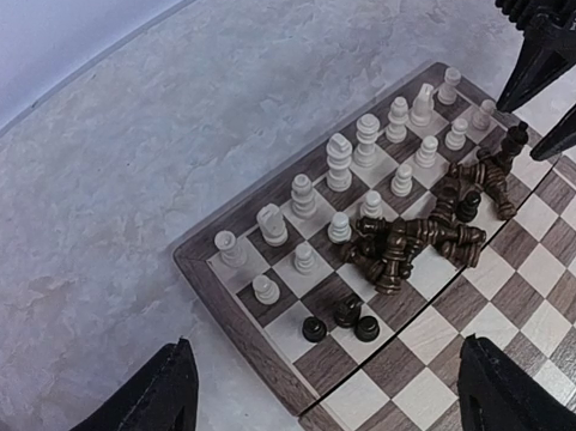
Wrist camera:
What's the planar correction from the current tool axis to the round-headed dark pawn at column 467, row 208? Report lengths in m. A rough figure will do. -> 0.10 m to the right / 0.07 m down.
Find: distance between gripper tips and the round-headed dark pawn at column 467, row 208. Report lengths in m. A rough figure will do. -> 0.21 m.
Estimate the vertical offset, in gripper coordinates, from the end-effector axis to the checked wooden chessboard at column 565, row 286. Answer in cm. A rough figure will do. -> 11 cm down.
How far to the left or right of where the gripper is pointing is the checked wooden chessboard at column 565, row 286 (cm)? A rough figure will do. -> 17 cm to the right.
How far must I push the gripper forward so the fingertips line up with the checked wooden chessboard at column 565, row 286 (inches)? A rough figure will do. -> 5 in.
